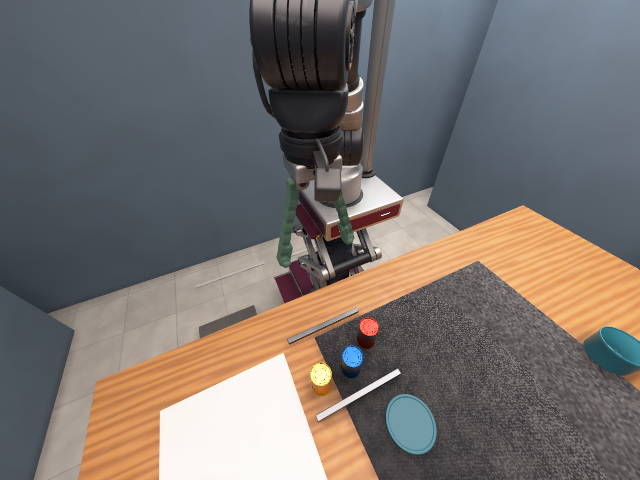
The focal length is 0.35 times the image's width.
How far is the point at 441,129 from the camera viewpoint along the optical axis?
6.662ft

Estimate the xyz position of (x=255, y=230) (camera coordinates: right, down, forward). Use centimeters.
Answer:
(-50.1, -7.4, 187.3)

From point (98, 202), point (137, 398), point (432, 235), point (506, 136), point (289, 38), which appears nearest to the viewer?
point (289, 38)

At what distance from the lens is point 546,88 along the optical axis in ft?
4.064

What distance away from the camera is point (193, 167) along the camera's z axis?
4.568 ft

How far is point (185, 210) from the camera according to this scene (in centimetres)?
153.4

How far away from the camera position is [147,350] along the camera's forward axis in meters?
1.391

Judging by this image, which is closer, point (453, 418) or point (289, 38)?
point (289, 38)

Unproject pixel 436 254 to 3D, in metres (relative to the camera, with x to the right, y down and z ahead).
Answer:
(0.419, 0.052, 0.868)

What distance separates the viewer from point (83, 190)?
1.239m

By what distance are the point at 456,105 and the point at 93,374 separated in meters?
3.008

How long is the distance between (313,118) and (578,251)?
112.9 centimetres

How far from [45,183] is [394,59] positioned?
1.994 m

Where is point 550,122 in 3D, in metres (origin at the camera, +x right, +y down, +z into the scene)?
(1.210, -0.617, 1.267)

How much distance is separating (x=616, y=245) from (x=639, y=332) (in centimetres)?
83.5

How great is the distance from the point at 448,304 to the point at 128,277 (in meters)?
1.950

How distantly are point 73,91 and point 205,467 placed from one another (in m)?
1.438

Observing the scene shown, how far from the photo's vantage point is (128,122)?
3.753 ft

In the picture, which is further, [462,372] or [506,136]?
[506,136]

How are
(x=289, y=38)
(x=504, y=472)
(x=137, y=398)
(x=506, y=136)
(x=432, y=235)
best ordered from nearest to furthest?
(x=289, y=38), (x=504, y=472), (x=137, y=398), (x=506, y=136), (x=432, y=235)

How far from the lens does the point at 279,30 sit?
0.178 m

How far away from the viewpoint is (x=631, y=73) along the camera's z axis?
987 mm

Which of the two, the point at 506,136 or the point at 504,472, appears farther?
the point at 506,136
